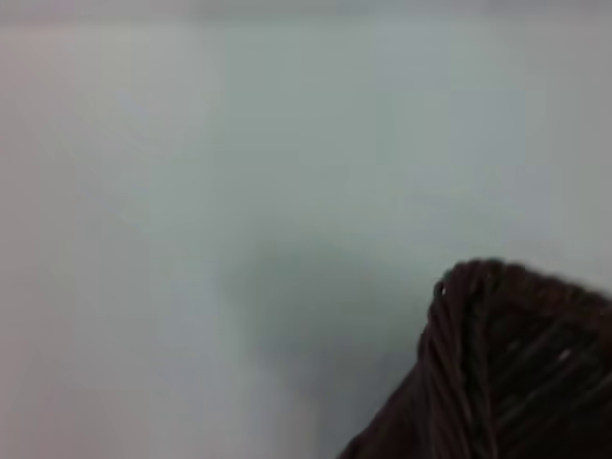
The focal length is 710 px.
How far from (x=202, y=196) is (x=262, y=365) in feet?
0.294

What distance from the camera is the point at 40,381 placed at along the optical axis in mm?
292

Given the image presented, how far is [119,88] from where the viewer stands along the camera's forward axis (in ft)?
1.201

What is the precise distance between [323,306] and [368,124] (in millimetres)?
122

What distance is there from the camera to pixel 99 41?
37.5 cm

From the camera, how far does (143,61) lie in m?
0.380

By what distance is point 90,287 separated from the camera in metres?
0.312

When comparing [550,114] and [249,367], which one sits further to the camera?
[550,114]

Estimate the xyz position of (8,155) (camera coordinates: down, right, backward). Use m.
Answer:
(-0.034, -0.137, -0.328)

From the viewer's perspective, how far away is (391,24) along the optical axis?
45.6 centimetres

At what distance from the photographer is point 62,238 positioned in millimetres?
318

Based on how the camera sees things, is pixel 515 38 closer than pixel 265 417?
No

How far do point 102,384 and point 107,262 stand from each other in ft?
0.179

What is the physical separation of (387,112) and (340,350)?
0.154 meters

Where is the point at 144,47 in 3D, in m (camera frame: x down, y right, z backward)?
(-0.098, -0.087, -0.384)

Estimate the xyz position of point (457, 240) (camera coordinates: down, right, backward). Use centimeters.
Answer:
(0.6, 8.3, -39.3)

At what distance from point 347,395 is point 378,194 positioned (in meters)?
0.114

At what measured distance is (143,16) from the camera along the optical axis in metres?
0.386

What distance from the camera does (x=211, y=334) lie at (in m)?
0.321

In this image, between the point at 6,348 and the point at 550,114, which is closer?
the point at 6,348

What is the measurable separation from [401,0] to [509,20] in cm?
7.4
